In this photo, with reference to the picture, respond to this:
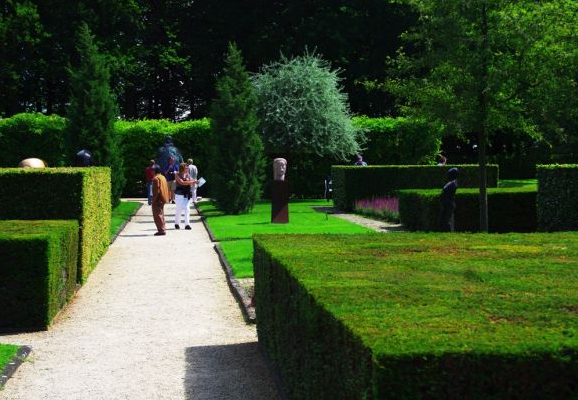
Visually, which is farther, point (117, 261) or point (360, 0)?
point (360, 0)

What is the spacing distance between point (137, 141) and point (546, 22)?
21.6 metres

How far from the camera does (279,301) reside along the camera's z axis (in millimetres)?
6604

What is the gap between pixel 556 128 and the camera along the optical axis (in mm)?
20554

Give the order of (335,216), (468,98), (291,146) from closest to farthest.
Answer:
(468,98), (335,216), (291,146)

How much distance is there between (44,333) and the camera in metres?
9.44

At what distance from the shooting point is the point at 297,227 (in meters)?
21.1

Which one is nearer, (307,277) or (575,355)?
(575,355)

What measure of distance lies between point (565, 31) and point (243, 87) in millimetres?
11034

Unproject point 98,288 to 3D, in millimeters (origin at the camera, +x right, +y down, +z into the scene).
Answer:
(-2766, 1285, 12505)

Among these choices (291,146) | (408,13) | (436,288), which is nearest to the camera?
(436,288)

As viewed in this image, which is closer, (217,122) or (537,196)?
(537,196)

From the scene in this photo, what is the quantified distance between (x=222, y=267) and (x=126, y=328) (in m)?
4.89

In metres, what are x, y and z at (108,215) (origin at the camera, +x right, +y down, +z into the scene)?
(-3.66, 0.31, 17.45)

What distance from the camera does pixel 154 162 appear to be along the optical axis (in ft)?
103

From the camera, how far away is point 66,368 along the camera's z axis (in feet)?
25.4

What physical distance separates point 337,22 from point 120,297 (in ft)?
119

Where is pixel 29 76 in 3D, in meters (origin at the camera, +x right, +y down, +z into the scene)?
(-13.82, -6.58, 45.80)

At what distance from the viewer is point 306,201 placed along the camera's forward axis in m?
34.2

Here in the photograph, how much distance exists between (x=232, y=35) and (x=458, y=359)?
47.0 metres

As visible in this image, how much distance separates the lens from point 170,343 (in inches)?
344

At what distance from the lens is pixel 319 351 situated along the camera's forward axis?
4.70 meters

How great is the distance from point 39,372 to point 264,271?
7.12 ft
